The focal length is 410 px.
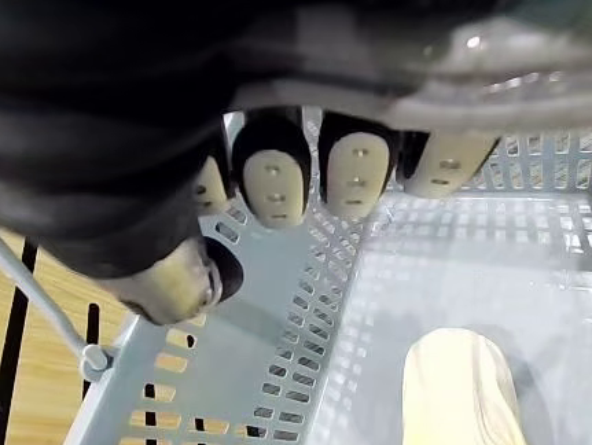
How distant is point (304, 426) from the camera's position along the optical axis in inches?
11.44

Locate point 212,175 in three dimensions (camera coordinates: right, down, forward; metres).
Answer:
(-0.016, -0.009, 0.080)

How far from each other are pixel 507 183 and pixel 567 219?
0.048 meters

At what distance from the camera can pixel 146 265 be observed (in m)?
0.080

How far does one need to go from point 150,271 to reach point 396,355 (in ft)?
0.883

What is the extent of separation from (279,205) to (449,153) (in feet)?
0.118

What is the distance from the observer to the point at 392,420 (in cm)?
29.2

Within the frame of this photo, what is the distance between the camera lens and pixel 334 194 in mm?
91

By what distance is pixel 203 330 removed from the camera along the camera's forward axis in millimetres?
227

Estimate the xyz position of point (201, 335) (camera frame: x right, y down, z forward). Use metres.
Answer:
(-0.052, 0.063, 0.226)

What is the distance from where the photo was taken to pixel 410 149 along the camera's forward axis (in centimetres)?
8.4

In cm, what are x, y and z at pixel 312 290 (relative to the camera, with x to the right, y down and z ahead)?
(1.3, 5.2, 31.4)

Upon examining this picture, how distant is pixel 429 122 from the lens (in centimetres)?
6.0

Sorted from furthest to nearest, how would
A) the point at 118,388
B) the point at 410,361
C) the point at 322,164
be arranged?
1. the point at 410,361
2. the point at 118,388
3. the point at 322,164

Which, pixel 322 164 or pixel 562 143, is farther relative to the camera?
pixel 562 143

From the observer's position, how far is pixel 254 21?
61 millimetres

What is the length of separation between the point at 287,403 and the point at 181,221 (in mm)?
244

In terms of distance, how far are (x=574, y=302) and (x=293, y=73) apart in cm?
29.8

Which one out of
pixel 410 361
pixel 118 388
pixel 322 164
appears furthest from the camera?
pixel 410 361

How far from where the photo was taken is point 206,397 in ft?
0.762

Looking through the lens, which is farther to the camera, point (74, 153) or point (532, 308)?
point (532, 308)

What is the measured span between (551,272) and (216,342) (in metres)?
0.236

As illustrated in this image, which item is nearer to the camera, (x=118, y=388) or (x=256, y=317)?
(x=118, y=388)
